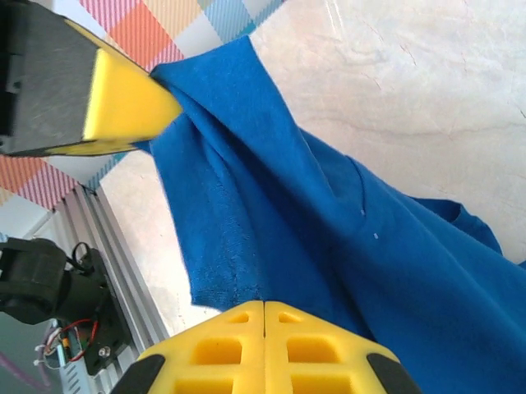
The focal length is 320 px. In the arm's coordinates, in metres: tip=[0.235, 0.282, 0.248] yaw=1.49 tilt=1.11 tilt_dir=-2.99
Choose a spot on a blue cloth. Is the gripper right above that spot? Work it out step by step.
Blue cloth: pixel (282, 219)
Where the gripper would land: (381, 384)
Offset right in the image ≈ 0.002 m
Offset up in the image ≈ 0.040 m
Image right, in the arm's axes = (cos(yaw), sin(yaw)) = (cos(1.49), sin(1.49)) = (0.081, 0.997)
Image up, in the arm's axes = (-sin(yaw), cos(yaw)) = (-0.997, 0.081)
Move = offset right × image right + offset up × image up = 0.002 × (0.081, 0.997) + 0.040 × (-0.997, 0.081) = (-0.040, 0.005) m
Goal = tip + move = (0.235, 0.282) + (-0.040, 0.005) = (0.195, 0.287) m
Length of the move = √((-0.040)² + 0.005²) = 0.040 m
Lined up (within 0.02 m)? 0.040 ≥ 0.02, so no
